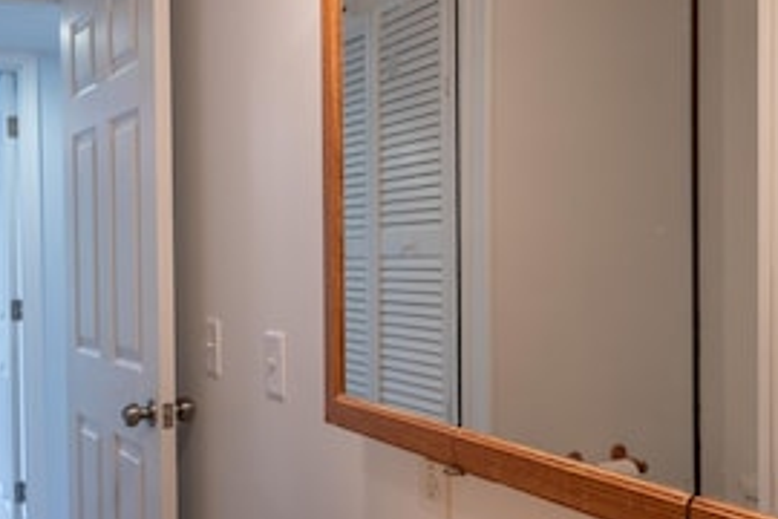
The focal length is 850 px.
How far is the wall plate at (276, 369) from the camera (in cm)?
164.4
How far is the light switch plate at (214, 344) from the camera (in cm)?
192.1
